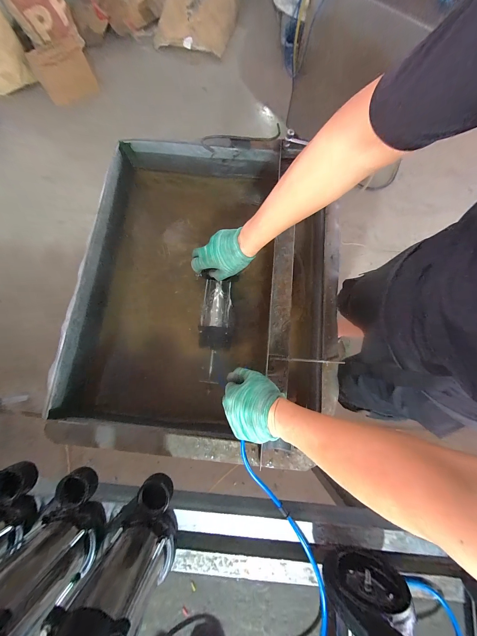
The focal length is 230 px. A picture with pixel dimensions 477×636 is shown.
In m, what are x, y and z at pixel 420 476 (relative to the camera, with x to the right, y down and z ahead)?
(0.151, 0.131, 0.189)

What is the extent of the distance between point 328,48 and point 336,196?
1.358 m

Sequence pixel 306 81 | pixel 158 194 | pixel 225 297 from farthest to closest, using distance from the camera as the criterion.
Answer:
pixel 306 81
pixel 158 194
pixel 225 297

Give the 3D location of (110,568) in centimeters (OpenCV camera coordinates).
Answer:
(-18.6, 36.4, 33.0)

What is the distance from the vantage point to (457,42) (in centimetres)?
18.8

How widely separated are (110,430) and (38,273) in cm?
162.9

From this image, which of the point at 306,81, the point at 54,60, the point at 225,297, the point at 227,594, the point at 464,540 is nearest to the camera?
the point at 464,540

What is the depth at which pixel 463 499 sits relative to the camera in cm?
16.7

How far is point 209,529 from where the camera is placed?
41.9 cm

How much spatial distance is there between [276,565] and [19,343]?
1.681 meters

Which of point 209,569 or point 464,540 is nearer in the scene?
point 464,540

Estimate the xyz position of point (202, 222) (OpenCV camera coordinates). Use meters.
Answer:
(-0.116, -0.307, 0.734)

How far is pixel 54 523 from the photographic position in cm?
37.7

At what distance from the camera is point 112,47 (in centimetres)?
180.1

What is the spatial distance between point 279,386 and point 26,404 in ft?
4.448

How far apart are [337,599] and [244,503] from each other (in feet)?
0.617

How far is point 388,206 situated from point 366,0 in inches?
39.74

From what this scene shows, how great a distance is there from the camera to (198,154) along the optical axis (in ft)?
2.055

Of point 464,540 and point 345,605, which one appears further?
point 345,605

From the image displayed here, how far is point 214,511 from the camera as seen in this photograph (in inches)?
16.96

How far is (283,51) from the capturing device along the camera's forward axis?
1631mm

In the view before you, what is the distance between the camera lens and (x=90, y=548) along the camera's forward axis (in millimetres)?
389

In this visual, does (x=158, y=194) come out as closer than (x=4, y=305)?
Yes
